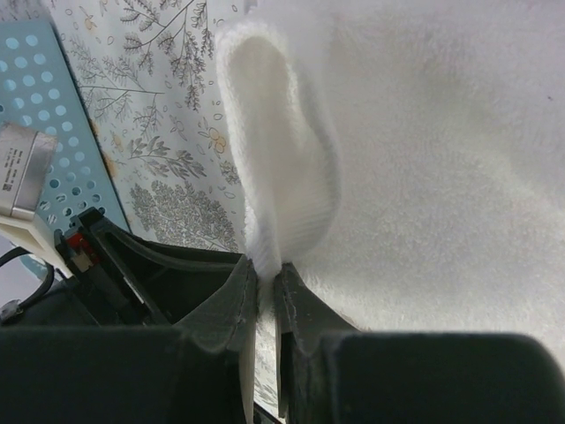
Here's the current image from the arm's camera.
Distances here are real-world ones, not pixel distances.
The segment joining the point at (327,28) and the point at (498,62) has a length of 69 mm.
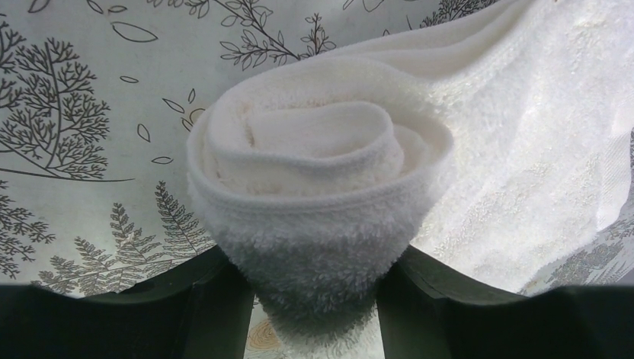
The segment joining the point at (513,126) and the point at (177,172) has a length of 141 mm.
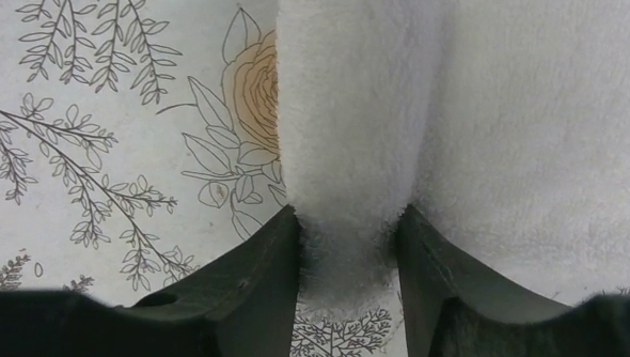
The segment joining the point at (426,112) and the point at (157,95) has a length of 79 mm.
